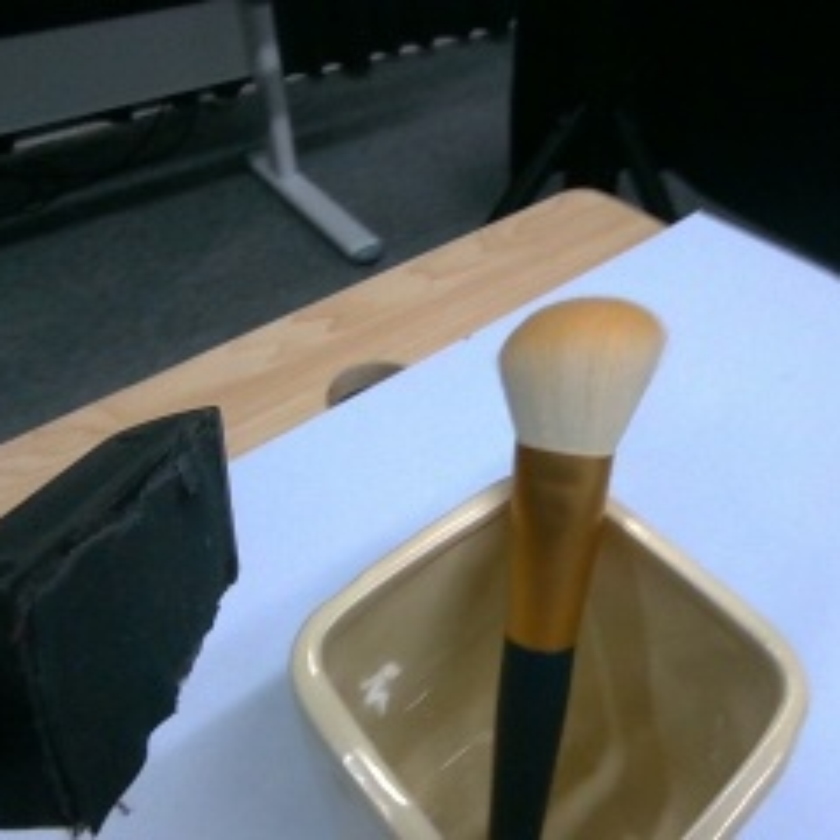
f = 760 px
The gold ferrule — how wide is it in reality (mm)? No need to be exact.
20 mm

From the image, estimate how long the gold ferrule really is. (in mm) No need to be exact.
44 mm

